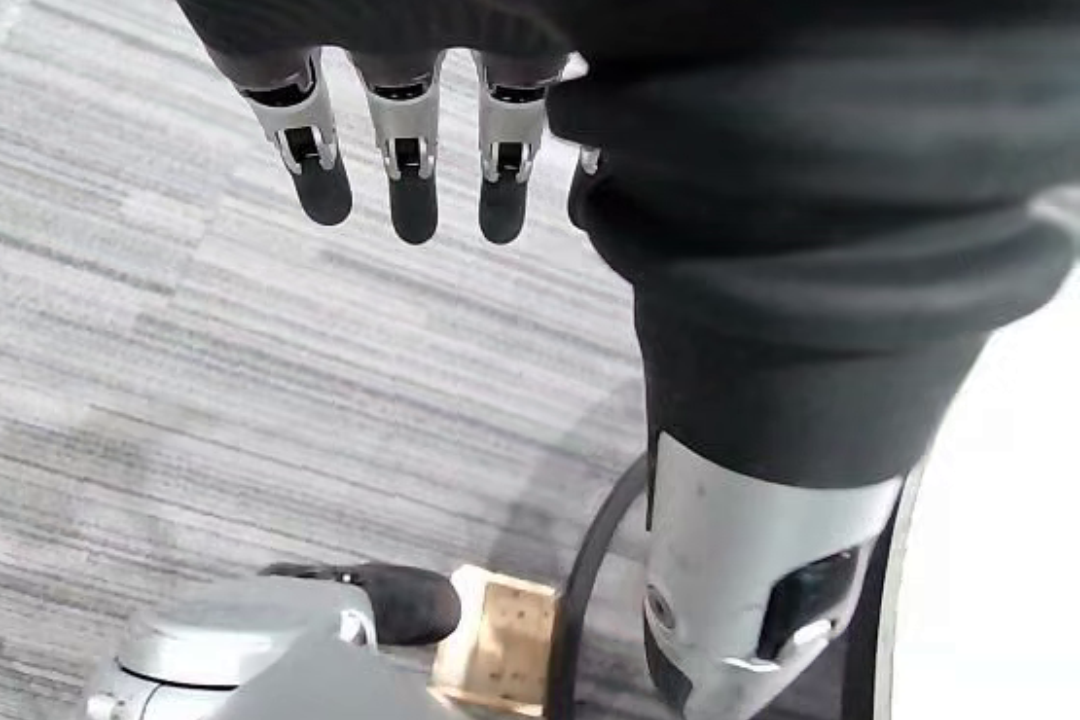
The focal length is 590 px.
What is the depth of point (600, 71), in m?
0.062
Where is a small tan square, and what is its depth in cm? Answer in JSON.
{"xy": [493, 662], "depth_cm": 54.1}
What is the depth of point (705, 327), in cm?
6.5
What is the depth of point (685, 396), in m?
0.073
